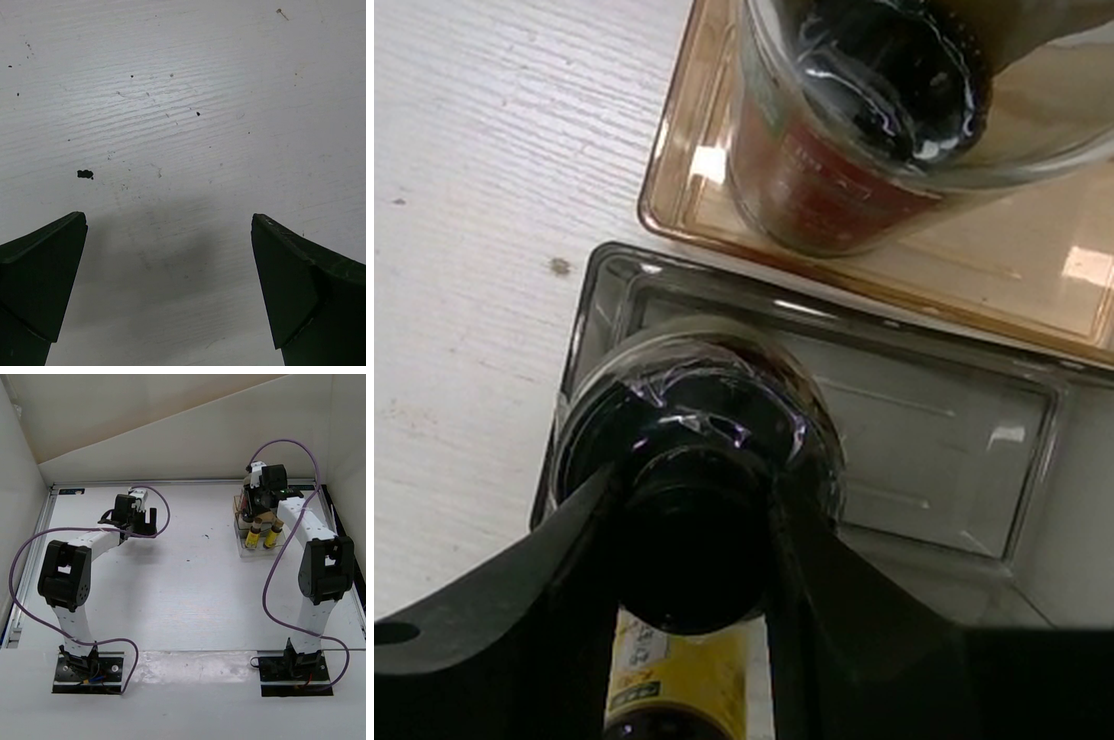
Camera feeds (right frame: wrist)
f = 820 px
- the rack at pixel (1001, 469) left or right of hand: Right.
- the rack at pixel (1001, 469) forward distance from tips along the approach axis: 7.5 cm.
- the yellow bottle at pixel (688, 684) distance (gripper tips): 5.8 cm.
